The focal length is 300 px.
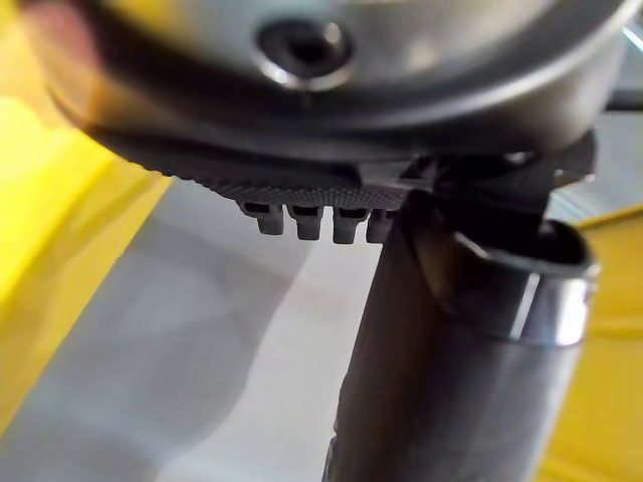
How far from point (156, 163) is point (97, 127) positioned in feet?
0.04

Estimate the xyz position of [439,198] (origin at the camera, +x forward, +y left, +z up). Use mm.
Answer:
(59, -20, 12)

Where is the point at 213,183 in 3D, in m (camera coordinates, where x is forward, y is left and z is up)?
(0.075, 0.030, 0.019)

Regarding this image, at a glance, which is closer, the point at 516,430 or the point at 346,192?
the point at 516,430

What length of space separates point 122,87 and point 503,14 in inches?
2.22

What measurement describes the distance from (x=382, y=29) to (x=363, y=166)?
22 millimetres

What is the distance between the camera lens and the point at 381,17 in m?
0.04

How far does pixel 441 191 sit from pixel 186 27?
49 millimetres

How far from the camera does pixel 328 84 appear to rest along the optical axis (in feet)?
0.15

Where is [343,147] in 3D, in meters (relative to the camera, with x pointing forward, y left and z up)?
(0.052, -0.001, 0.019)

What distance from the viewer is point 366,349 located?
6.8 centimetres

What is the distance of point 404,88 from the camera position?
4.6 centimetres

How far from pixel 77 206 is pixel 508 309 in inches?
14.55

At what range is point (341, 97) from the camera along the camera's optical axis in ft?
0.15

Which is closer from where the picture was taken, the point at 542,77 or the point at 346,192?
the point at 542,77

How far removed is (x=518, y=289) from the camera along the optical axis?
0.04 m

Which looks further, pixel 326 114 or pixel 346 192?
pixel 346 192

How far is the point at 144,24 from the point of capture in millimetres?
41

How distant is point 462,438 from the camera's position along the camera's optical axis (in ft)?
0.18

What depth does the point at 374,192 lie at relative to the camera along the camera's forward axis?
75 mm
